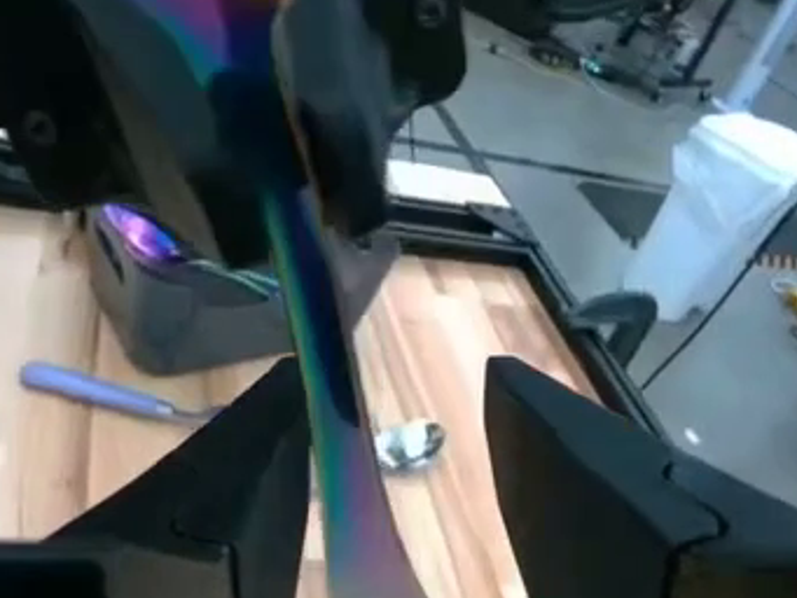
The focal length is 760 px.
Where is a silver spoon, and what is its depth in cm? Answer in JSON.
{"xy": [407, 444], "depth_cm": 50.2}
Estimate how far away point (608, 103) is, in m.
4.41
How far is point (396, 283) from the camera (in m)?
0.67
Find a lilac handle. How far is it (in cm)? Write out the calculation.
Location: (75, 386)
Opposite edges: (21, 371), (179, 412)
Size in the image = √((179 - 21)² + (412 - 371)²) = 163 px
True size ≈ 9.9 cm
Depth = focal length · true size / size in the image = 760 · 9.9 / 163 = 46.2 cm
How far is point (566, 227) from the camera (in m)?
2.93
